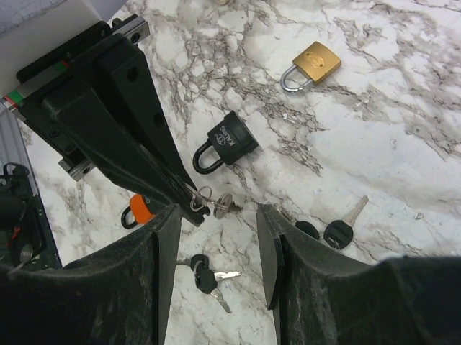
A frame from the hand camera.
[request] Planning a pinch grasp on the black padlock: how wide is it, in centimetres? Digits only.
[reply] 5
[request] Figure out the length of the black padlock. (Unit: centimetres) Digits only.
[reply] 9
[request] Looking at this photo, what's the depth of the black padlock, in centimetres? Digits only.
[reply] 35
